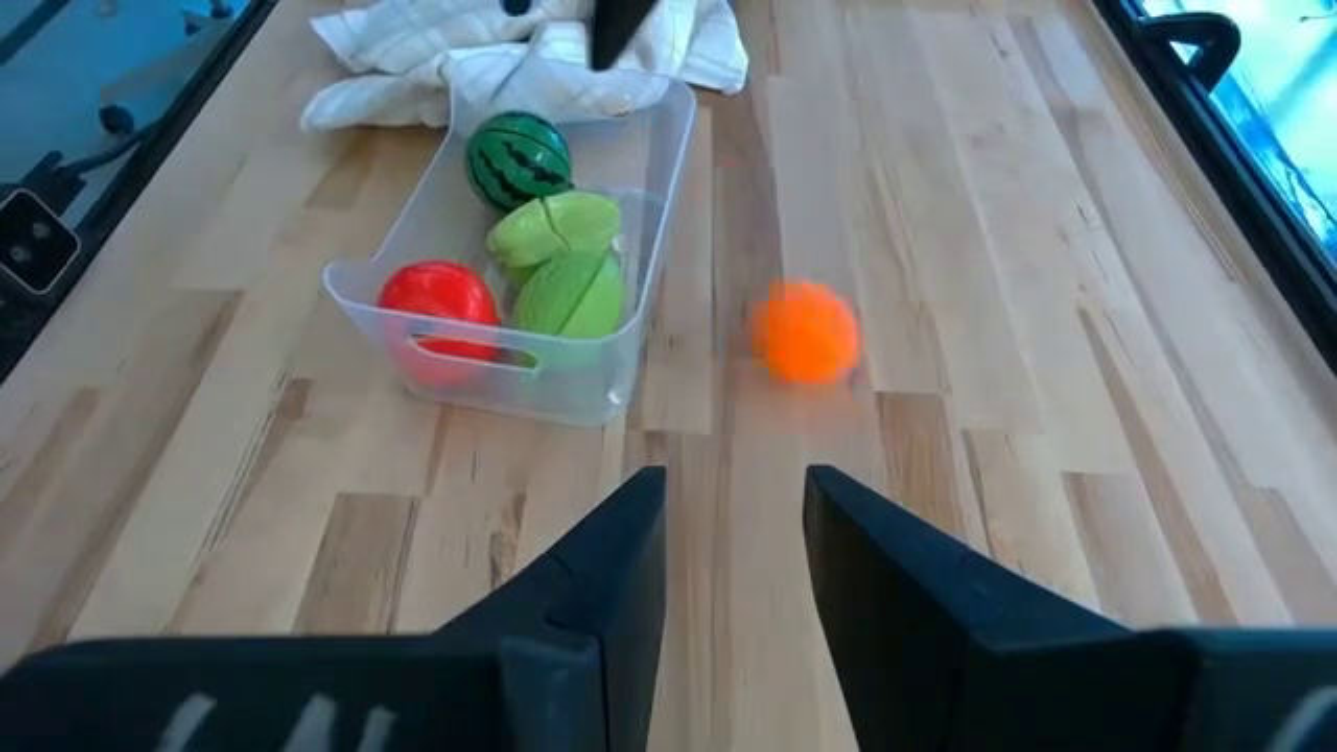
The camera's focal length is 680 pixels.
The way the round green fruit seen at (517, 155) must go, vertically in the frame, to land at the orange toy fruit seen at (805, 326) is down.
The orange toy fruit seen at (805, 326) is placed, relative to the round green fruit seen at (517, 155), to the right in this shot.
